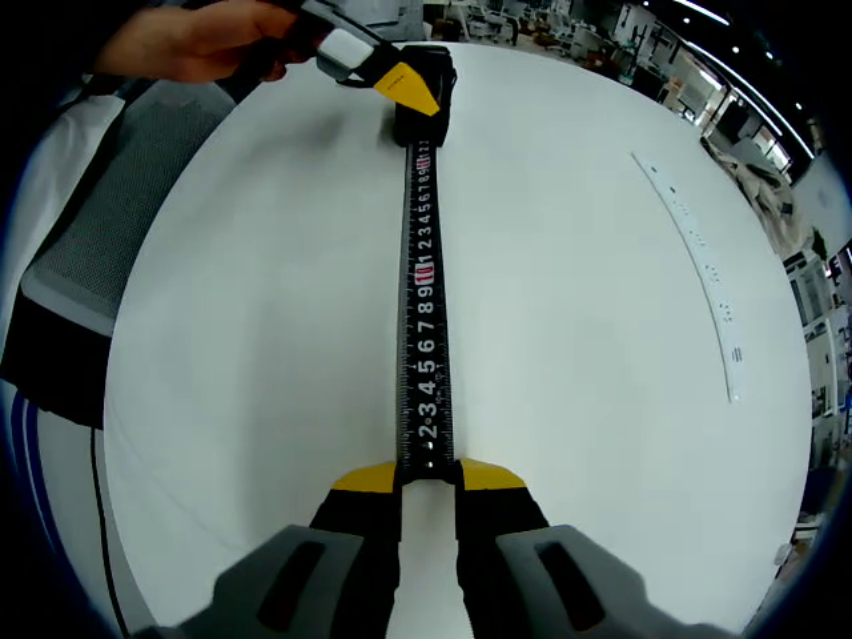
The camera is 14.2 cm above the tabletop.
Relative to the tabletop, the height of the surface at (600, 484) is 0.0 cm.
